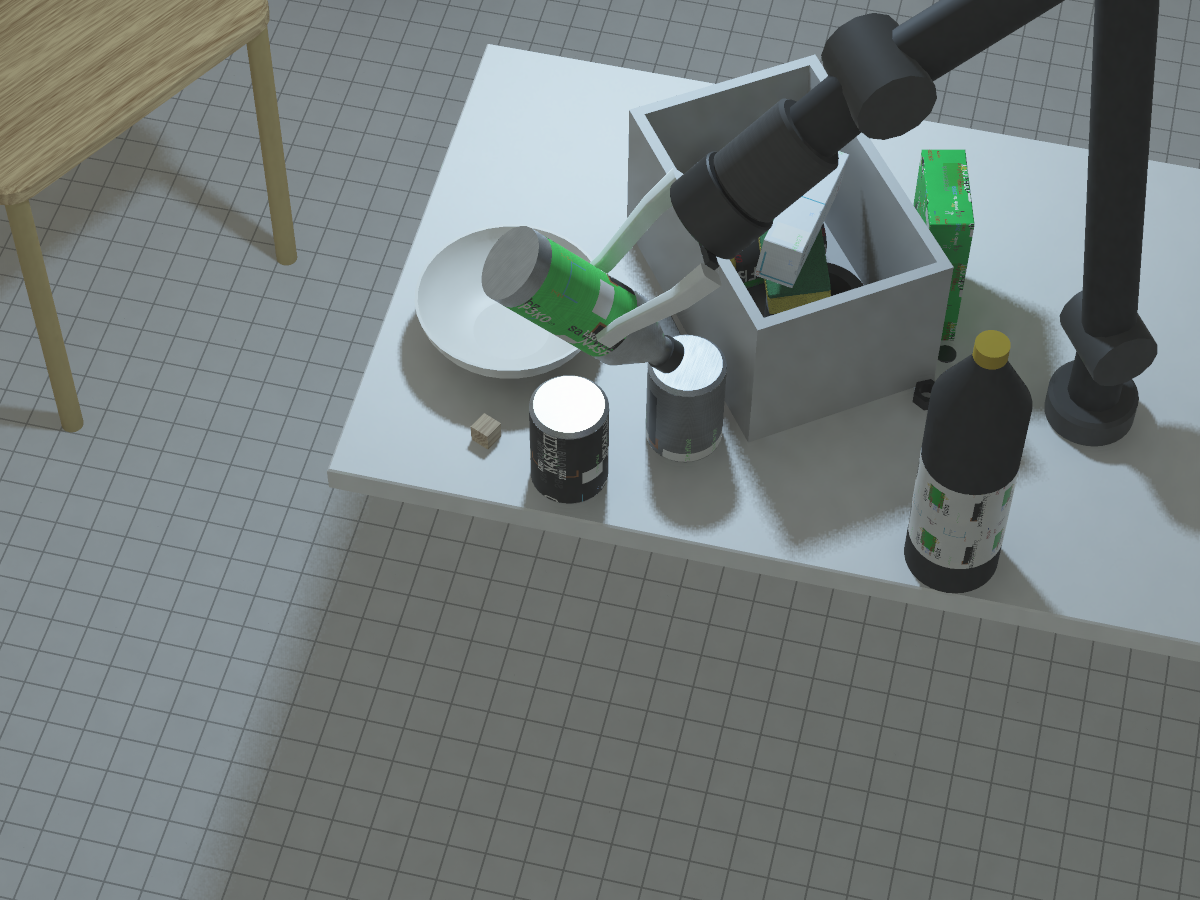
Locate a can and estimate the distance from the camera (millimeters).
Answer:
(687, 402), 2450 millimeters

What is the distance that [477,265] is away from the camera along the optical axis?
2645 millimetres

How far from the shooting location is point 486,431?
2525 millimetres

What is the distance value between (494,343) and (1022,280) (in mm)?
538

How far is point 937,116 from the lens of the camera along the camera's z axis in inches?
146.58

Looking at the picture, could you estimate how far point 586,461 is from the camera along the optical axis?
8.029 ft

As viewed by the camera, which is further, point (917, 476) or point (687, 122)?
point (687, 122)

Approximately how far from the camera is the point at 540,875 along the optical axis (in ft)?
9.86

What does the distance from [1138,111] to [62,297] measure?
1.77 metres

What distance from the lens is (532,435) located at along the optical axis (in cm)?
244.5

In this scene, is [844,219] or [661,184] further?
[844,219]

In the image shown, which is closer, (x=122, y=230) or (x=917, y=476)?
(x=917, y=476)

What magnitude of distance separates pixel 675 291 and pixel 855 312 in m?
0.39

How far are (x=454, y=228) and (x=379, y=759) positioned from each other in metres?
0.71

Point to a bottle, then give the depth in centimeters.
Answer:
[572, 299], 212.1 centimeters

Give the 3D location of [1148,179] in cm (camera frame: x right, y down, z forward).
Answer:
(57.1, -28.2, 275.3)

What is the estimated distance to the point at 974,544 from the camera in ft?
7.81

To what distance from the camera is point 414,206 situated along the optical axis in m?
3.62

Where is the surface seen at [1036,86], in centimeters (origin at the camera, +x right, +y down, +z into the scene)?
(62.1, -51.7, 376.0)
